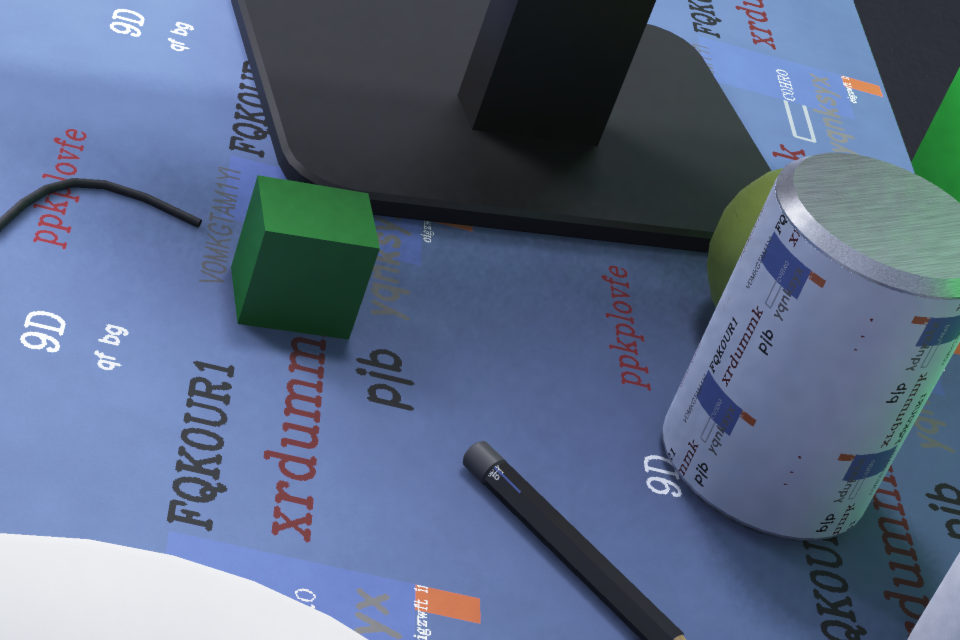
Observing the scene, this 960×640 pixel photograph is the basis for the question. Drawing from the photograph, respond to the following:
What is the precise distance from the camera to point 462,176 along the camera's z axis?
0.766 meters

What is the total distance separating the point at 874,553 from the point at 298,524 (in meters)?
0.201

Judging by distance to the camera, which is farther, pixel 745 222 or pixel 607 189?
pixel 607 189

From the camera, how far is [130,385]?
24.63 inches

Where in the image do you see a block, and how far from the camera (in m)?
(304, 258), 0.655 m

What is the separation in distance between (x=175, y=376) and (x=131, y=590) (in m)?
0.116

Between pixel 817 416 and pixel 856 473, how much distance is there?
0.030 meters

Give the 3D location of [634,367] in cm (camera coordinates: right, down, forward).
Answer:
(5.5, 1.7, 71.8)

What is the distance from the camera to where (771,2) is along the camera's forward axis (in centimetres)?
101.1

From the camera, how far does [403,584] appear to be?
23.30 inches

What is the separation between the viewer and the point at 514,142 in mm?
799

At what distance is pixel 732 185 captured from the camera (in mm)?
826

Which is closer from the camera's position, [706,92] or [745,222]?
[745,222]

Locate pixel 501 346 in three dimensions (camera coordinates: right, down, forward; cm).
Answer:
(0.7, 0.9, 70.3)

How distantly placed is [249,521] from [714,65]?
422 millimetres

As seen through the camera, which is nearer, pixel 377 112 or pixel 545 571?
pixel 545 571

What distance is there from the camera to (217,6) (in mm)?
834

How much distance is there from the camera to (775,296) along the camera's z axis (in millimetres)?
622
